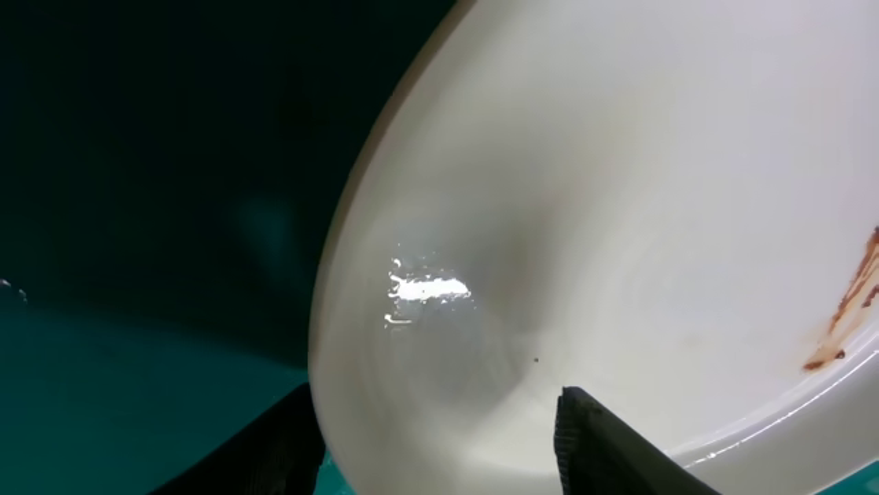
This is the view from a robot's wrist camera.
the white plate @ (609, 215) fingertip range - 56mm
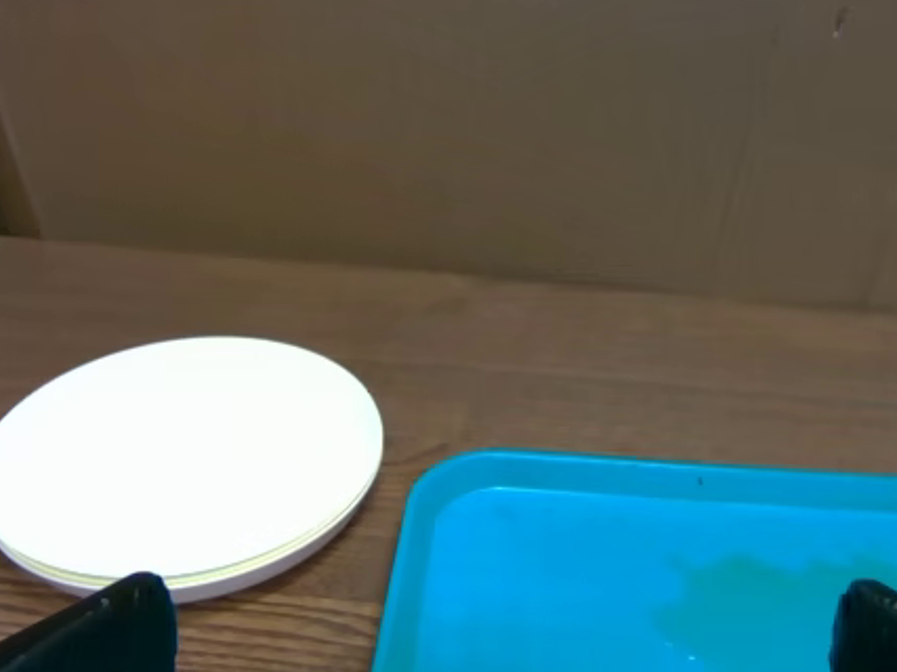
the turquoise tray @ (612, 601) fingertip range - 226mm
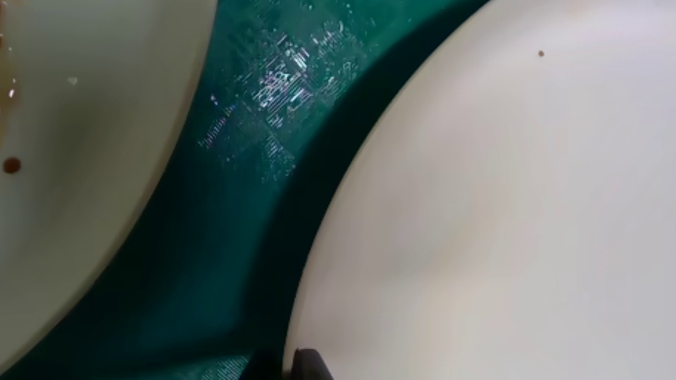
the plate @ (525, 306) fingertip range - 61mm
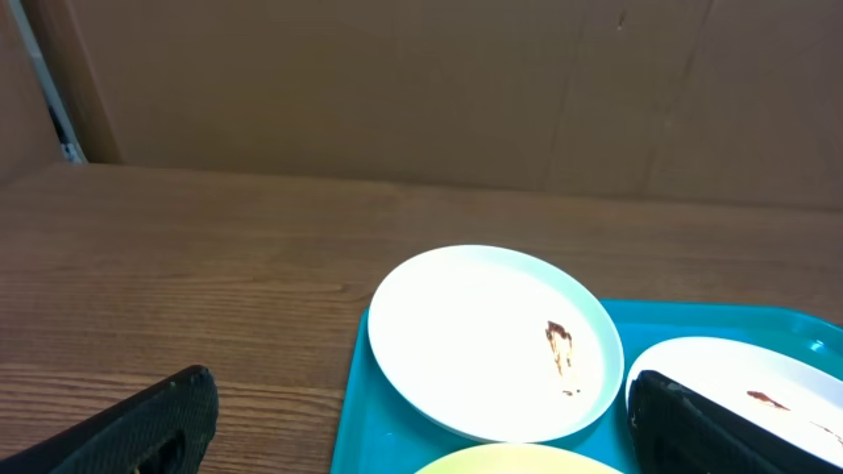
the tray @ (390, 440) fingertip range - 194mm
